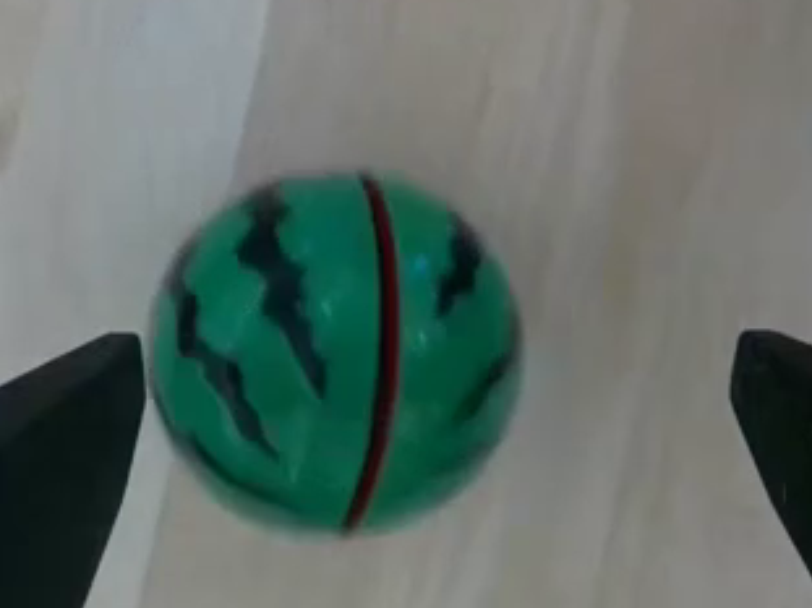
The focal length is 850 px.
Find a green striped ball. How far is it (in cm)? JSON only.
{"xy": [343, 353], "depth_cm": 11.8}
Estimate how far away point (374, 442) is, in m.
0.12
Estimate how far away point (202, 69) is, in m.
0.18
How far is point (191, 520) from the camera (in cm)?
18.3
